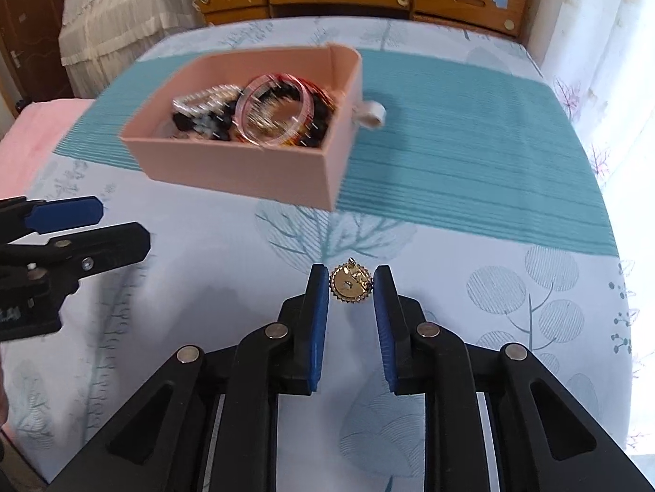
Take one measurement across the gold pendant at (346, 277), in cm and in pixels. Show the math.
Physical size ~ 1.6 cm
Edge pixels: (336, 267), (365, 297)
Size in pixels = sqrt((365 - 336)**2 + (297 - 267)**2) = 42 px
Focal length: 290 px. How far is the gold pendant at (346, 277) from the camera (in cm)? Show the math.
Distance = focal length * physical size / size in pixels = 290 * 1.6 / 42 = 11.0 cm
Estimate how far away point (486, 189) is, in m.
0.165
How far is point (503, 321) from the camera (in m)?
0.118
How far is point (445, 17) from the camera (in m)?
0.688
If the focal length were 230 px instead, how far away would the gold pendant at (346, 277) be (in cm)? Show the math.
Distance = focal length * physical size / size in pixels = 230 * 1.6 / 42 = 8.8 cm
